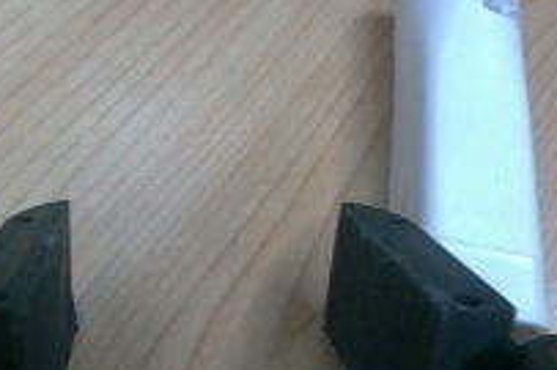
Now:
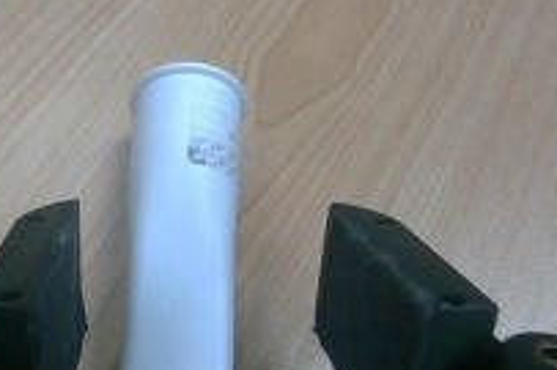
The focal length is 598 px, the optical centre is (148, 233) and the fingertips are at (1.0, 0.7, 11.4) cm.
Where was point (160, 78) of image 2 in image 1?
out of view
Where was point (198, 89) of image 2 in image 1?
out of view
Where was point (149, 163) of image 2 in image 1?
[436, 11]
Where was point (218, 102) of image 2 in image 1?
out of view
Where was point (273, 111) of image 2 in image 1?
out of view
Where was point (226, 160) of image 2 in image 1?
[515, 14]
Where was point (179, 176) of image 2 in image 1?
[476, 22]
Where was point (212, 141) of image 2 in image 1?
out of view
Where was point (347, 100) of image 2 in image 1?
out of view
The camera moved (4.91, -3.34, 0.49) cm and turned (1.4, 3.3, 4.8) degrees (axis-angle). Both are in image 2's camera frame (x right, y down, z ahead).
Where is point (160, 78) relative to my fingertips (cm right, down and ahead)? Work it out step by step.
Match in image 1: out of view, so can't triangulate
Depth ≈ 12.9 cm
Right of the camera = (x - centre x) * depth / focal length = (160 - 148) * 12.9 / 598 = 0.3 cm
Down from the camera = (y - centre y) * depth / focal length = (78 - 233) * 12.9 / 598 = -3.3 cm
Offset = (right, down, depth) - fingertips = (0.3, -3.3, 12.9) - (1.0, 0.7, 11.4) = (-0.7, -4.0, 1.5) cm
Between the fingers? no
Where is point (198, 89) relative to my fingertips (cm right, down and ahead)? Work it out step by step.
Match in image 1: out of view, so can't triangulate
Depth ≈ 12.6 cm
Right of the camera = (x - centre x) * depth / focal length = (198 - 148) * 12.6 / 598 = 1.1 cm
Down from the camera = (y - centre y) * depth / focal length = (89 - 233) * 12.6 / 598 = -3.0 cm
Offset = (right, down, depth) - fingertips = (1.1, -3.0, 12.6) - (1.0, 0.7, 11.4) = (0.1, -3.7, 1.2) cm
Between the fingers? no
